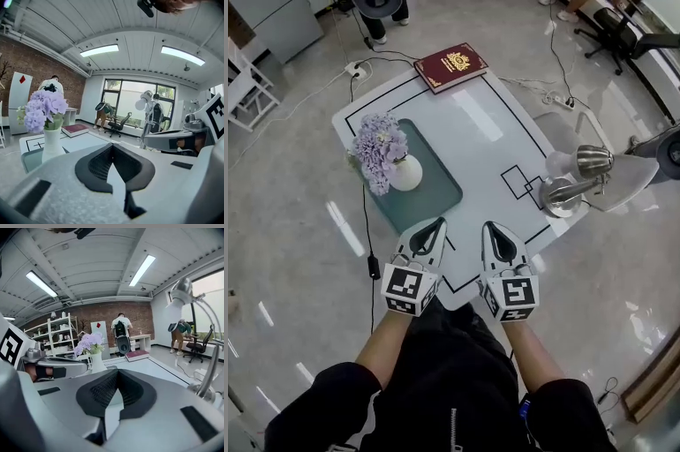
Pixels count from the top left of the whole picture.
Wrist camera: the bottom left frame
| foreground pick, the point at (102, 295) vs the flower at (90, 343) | the flower at (90, 343) |
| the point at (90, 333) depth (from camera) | 9.3 ft |
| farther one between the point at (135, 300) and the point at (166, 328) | the point at (135, 300) |
